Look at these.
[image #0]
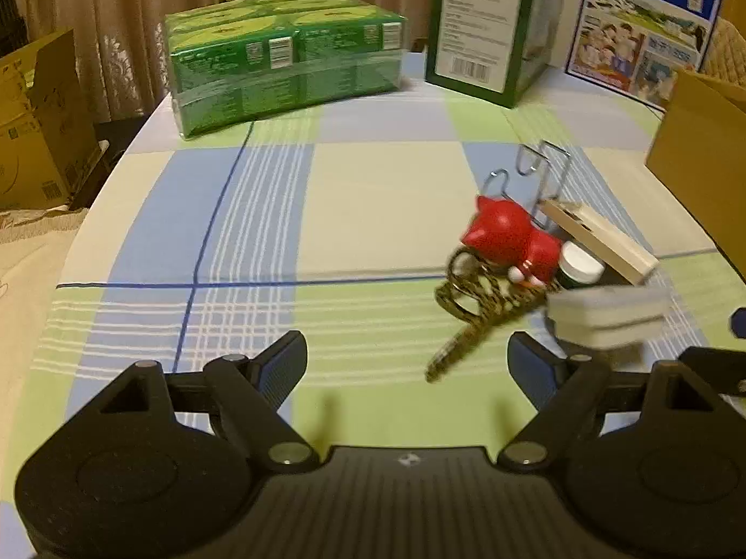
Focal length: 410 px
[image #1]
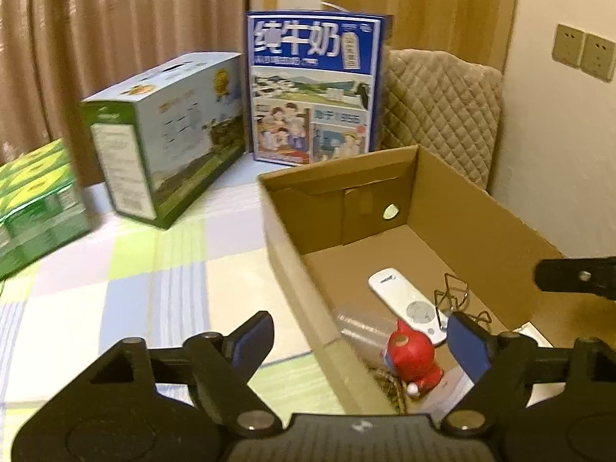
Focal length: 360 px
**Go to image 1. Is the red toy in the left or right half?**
right

